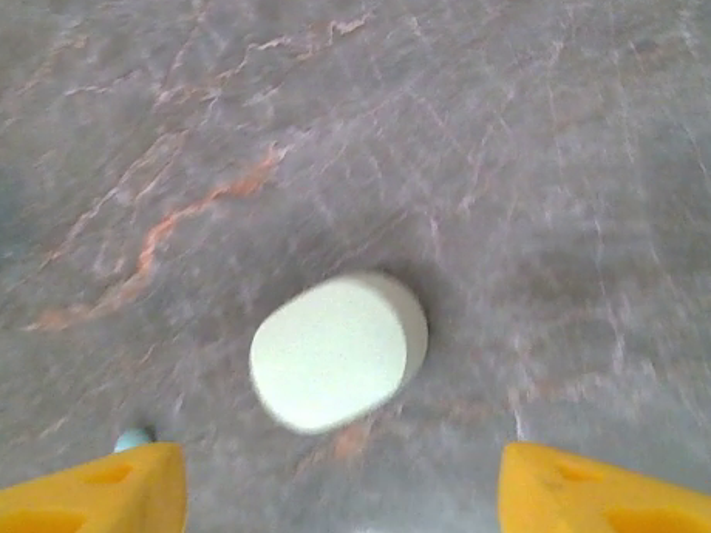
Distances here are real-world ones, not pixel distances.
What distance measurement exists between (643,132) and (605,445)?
0.289 feet

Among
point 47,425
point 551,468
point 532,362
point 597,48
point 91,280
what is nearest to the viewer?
point 551,468

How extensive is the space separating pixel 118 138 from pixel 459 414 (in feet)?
0.577

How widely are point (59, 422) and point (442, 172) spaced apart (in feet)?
0.755

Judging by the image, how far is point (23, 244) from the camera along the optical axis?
0.951ft

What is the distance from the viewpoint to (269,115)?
212 mm

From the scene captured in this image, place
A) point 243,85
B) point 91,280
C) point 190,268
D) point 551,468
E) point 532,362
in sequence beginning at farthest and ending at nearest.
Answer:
point 91,280 > point 190,268 > point 243,85 > point 532,362 > point 551,468

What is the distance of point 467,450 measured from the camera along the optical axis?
7.68 inches

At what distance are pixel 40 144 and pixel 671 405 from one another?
272mm

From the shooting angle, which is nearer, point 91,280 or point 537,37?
point 537,37

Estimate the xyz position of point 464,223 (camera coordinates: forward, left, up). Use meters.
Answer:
(0.185, -0.033, 0.013)

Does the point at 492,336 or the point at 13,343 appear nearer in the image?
the point at 492,336

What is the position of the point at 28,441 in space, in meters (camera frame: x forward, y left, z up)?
(0.311, 0.170, -0.091)

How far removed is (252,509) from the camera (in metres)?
0.242

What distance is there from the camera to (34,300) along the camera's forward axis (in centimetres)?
29.2

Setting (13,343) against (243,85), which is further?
(13,343)

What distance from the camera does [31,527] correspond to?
71 millimetres

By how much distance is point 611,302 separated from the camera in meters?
0.168

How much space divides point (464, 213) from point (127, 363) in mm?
167

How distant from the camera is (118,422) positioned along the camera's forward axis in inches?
10.79

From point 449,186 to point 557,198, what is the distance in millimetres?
32

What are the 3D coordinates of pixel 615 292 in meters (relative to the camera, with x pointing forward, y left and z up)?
(0.167, -0.071, -0.007)

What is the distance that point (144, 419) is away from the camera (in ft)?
0.869
